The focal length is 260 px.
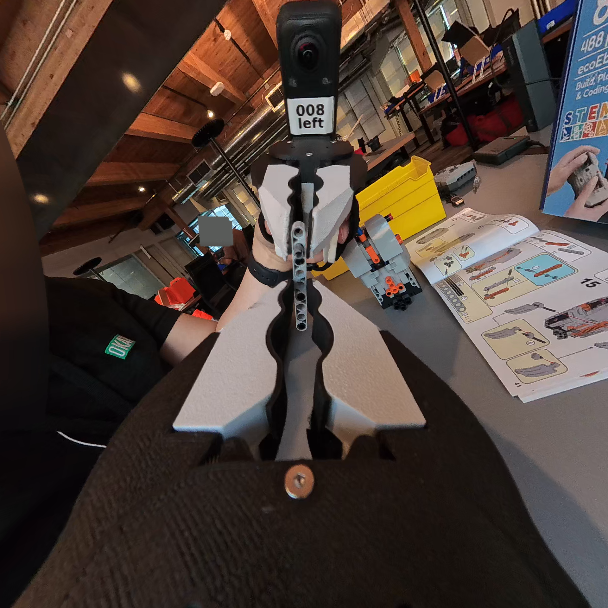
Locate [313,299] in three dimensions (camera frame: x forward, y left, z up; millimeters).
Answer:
(120, -4, 2)

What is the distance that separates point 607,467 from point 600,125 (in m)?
0.254

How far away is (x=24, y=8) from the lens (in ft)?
7.187

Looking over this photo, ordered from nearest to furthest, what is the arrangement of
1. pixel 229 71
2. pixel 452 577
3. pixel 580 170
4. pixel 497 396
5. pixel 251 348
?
pixel 452 577 < pixel 251 348 < pixel 497 396 < pixel 580 170 < pixel 229 71

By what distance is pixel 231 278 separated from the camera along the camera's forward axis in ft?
11.012

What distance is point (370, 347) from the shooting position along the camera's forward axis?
88 millimetres

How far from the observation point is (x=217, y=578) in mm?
39

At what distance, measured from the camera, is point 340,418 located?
2.71 inches

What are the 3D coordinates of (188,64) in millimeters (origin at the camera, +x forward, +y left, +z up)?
(3484, 1581, 3276)

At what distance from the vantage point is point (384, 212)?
0.480m

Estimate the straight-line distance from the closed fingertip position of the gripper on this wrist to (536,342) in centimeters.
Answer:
18.9

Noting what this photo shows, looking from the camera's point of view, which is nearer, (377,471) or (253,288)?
(377,471)

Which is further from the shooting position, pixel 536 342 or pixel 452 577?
pixel 536 342

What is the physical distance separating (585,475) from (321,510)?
0.558 feet

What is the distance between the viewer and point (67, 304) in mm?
331

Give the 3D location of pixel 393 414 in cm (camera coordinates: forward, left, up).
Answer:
(6.7, -2.3, -2.9)

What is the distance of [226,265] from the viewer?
10.893 feet

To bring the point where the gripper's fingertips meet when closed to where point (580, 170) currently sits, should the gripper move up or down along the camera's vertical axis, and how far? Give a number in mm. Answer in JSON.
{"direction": "up", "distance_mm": 105}

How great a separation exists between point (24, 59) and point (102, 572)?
4.163 m

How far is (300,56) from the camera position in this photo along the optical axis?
0.184 m

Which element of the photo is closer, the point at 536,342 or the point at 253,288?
the point at 536,342

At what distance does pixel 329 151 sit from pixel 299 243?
4.88 inches

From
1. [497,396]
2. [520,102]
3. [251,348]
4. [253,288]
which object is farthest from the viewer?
[520,102]

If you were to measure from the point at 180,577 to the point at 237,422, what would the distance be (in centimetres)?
2.8

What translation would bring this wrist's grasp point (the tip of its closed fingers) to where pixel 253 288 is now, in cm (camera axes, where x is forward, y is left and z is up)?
(20.8, 7.0, 0.8)

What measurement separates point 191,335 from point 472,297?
393mm

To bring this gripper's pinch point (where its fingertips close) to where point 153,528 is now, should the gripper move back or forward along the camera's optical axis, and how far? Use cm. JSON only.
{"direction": "back", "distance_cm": 10.9}
